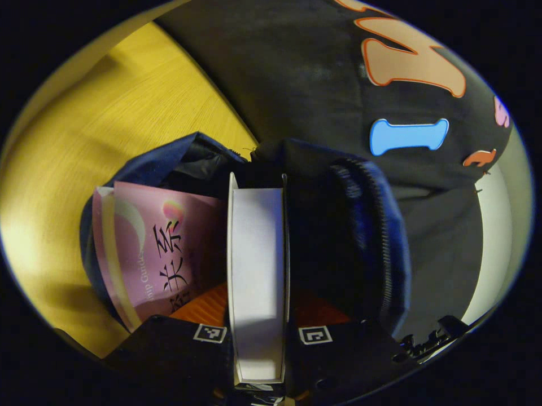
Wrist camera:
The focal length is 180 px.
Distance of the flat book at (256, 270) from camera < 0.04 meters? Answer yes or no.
No.
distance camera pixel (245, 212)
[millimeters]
~113 millimeters.
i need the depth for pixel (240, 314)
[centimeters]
~9.3 centimeters.
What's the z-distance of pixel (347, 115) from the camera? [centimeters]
~33.4 centimeters.
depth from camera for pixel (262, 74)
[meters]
~0.287 meters.
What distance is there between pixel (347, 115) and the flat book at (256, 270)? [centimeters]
~39.8 centimeters.
